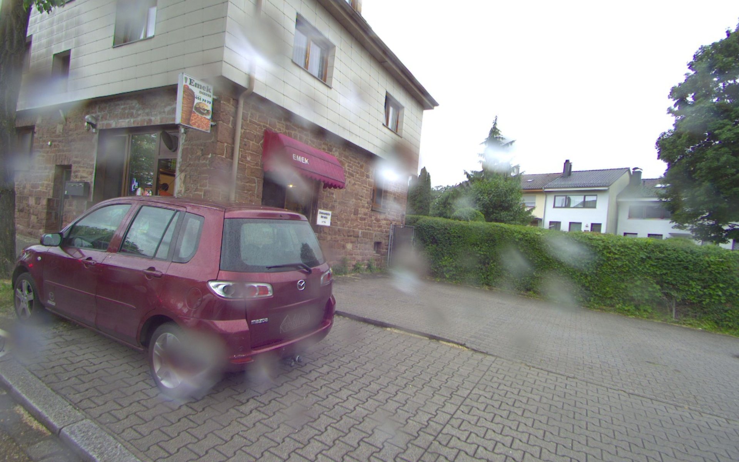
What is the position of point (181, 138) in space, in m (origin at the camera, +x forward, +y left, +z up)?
(7.94, 3.96, 2.07)

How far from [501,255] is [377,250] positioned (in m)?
4.28

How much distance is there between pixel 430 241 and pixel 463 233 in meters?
1.19

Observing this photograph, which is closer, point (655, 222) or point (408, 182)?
point (408, 182)

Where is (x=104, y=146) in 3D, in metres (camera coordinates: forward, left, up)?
(9.67, 6.79, 2.33)

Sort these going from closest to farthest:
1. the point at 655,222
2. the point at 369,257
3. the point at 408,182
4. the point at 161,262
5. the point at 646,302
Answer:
the point at 161,262, the point at 646,302, the point at 369,257, the point at 408,182, the point at 655,222

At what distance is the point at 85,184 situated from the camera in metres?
9.52

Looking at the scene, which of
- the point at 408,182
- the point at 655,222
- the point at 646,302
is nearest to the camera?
the point at 646,302

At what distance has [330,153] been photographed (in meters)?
10.7

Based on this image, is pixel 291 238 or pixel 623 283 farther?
pixel 623 283

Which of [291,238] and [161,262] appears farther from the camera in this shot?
[291,238]

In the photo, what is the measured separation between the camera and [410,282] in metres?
11.8

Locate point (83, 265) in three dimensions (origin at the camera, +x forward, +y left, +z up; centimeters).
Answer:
(346, 262, -21)

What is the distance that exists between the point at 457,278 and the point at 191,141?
879cm

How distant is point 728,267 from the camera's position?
956 cm

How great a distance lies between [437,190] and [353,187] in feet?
151

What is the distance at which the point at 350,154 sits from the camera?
11570 mm

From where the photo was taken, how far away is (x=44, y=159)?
35.9ft

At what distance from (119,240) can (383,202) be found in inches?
439

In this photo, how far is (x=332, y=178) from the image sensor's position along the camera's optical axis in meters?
9.54

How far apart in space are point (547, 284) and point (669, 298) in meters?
2.99

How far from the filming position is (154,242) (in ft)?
11.7

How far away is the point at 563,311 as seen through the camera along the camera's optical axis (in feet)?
31.7
